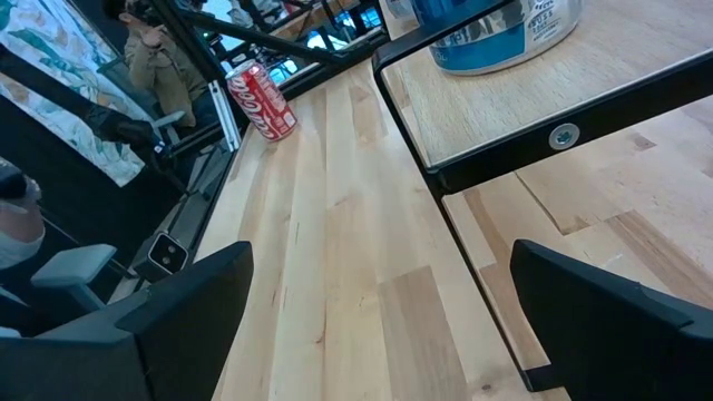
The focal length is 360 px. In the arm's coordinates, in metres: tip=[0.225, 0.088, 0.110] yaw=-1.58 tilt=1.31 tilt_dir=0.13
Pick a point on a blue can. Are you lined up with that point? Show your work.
Blue can: at (501, 40)
Spot straight below the gripper: below the image
Gap right in the image ≈ 0.057 m
Gap up in the image ≈ 0.052 m
Image right, in the arm's axes = (cos(yaw), sin(yaw)) = (cos(-1.58), sin(-1.58)) = (-0.009, -1.000)
Image up, in the arm's axes = (-sin(yaw), cos(yaw)) = (1.000, -0.009)
Move = gap right × image right + gap up × image up = 0.057 × (-0.009, -1.000) + 0.052 × (1.000, -0.009) = (0.051, -0.057) m
Target = tip + move = (0.225, 0.088) + (0.051, -0.057) = (0.276, 0.031) m
Distance to move = √(0.051² + (-0.057)²) = 0.076 m
Lined up (within 0.02 m)? 0.076 ≥ 0.02, so no
